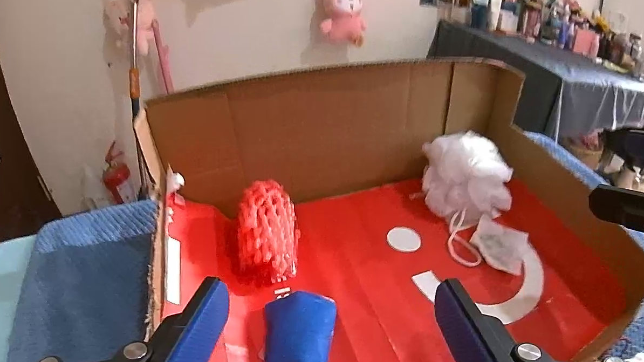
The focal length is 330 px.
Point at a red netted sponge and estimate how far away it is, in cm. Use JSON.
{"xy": [268, 237], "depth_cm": 24.3}
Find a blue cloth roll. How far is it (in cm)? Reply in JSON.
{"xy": [298, 345], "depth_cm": 20.2}
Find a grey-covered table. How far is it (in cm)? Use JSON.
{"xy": [576, 77], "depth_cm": 72.2}
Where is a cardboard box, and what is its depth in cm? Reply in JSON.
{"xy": [333, 121], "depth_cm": 28.9}
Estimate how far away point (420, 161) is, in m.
0.352
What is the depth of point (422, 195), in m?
0.345
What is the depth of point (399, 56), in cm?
126.2
